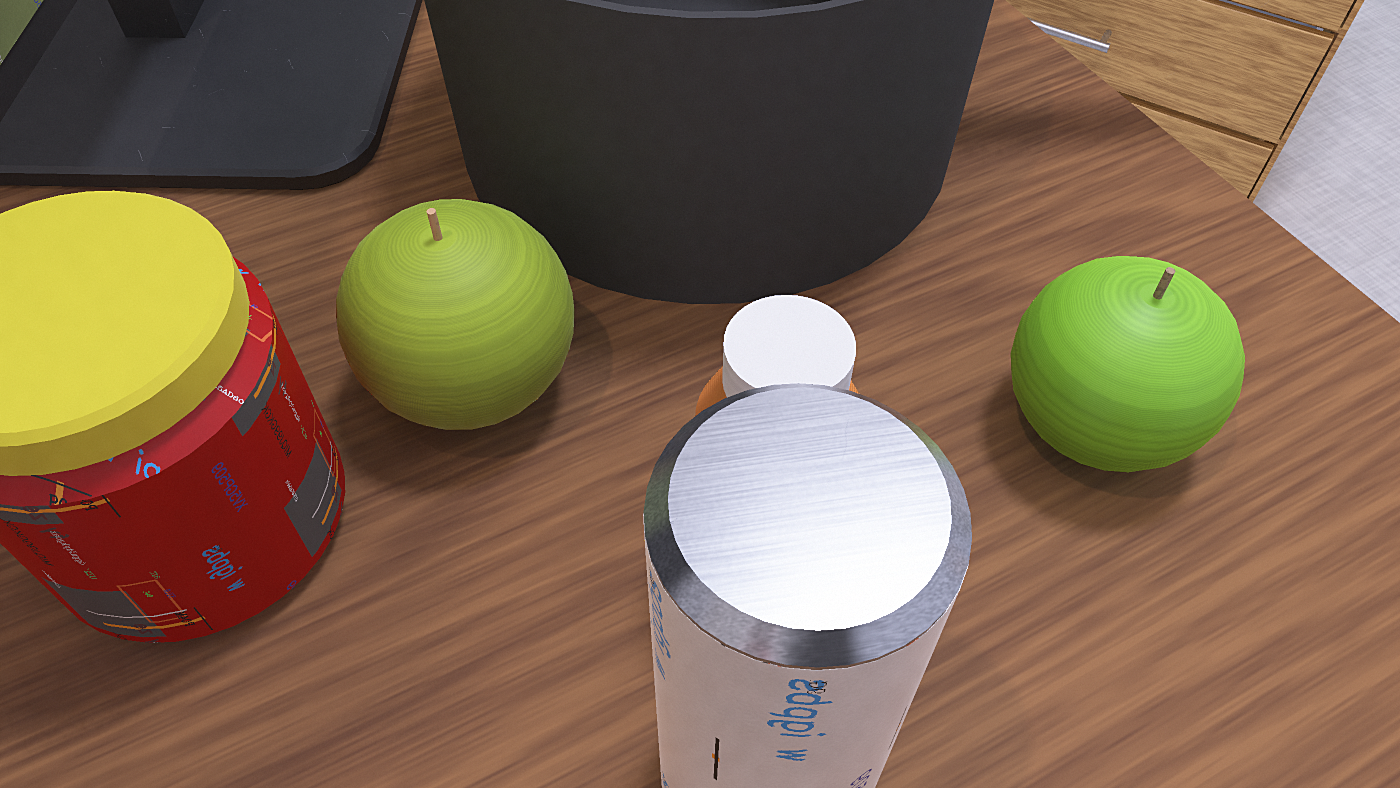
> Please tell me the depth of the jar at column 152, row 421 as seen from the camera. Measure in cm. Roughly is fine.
roughly 24 cm
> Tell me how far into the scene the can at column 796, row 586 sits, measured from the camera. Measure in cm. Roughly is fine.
roughly 16 cm
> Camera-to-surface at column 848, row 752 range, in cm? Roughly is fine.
roughly 19 cm
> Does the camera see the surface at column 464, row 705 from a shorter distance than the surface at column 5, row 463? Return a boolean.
false
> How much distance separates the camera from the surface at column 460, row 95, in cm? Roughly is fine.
roughly 36 cm
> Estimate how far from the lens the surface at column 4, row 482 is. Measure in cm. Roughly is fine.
roughly 24 cm
